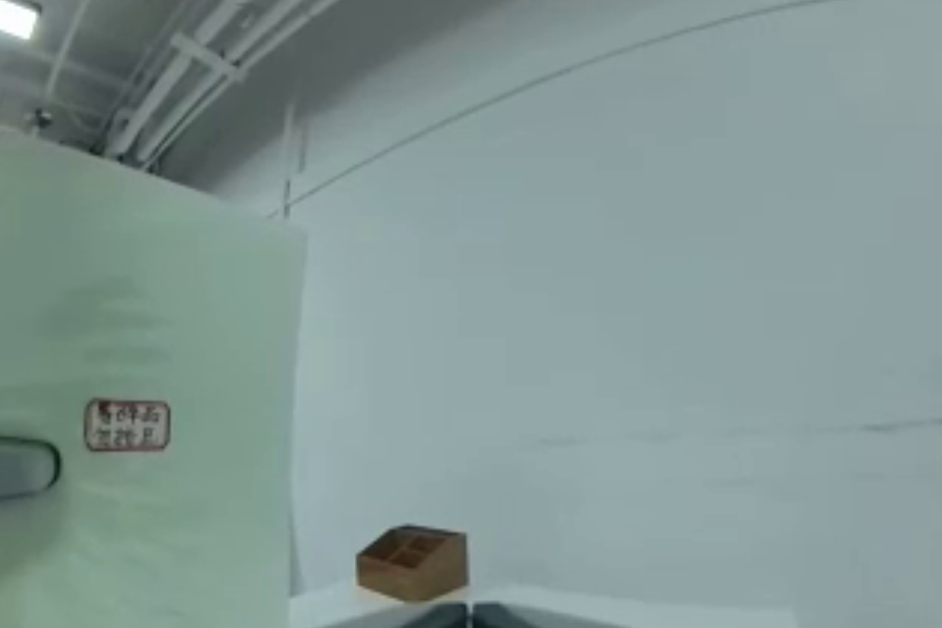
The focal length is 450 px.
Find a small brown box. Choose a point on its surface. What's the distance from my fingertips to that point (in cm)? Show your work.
Where the fingertips would meet: pixel (432, 595), depth ≈ 10.7 cm
Small brown box: pixel (411, 566), depth ≈ 94.2 cm
Ahead = object depth - fingertip depth = 94.2 - 10.7 = 83.5 cm
Right of the fingertips ≈ -10.0 cm
Down from the fingertips ≈ 34.8 cm
Straight-line distance = sqrt(ahead^2 + right^2 + down^2) = sqrt(83.5^2 + (-10.0)^2 + 34.8^2) = 91.0 cm
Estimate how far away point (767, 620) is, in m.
0.636
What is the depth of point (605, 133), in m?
1.118
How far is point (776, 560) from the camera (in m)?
0.818
